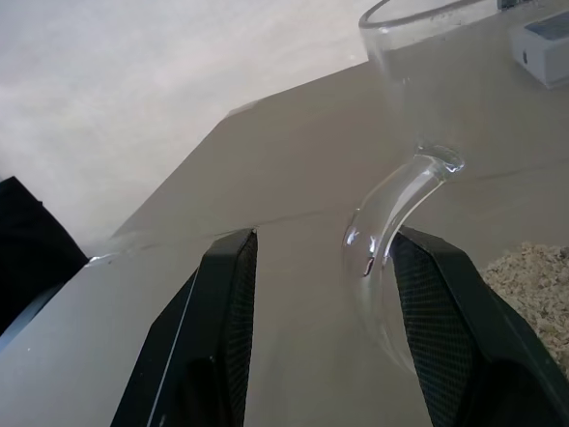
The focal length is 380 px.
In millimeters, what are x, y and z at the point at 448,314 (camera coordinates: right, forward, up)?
(29, 66, -18)

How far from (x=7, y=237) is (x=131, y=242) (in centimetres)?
58.9

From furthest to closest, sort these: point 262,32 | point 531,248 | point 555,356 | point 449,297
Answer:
point 262,32 → point 531,248 → point 555,356 → point 449,297

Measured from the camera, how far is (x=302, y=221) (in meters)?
0.268

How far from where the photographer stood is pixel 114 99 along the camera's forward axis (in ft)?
2.847

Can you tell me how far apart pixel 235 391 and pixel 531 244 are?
144mm

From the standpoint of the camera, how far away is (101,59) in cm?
82.7

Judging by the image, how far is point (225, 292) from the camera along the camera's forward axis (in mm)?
70

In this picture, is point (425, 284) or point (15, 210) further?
point (15, 210)

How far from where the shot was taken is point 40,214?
0.819 metres

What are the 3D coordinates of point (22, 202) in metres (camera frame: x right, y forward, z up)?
(-0.555, 0.809, 0.024)

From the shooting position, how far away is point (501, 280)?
0.483 feet

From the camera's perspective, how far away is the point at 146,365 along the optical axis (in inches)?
2.47

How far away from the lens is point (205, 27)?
74.4 centimetres

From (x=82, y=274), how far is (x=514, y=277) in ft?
1.174

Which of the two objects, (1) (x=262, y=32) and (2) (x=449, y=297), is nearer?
(2) (x=449, y=297)

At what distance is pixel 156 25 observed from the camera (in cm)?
76.4

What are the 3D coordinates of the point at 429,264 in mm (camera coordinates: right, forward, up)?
(29, 75, -10)

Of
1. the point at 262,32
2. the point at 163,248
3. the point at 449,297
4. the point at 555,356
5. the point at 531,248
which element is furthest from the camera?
the point at 262,32

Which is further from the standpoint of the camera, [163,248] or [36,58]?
[36,58]

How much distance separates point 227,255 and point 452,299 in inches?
1.72

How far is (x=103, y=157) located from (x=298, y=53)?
0.555 metres
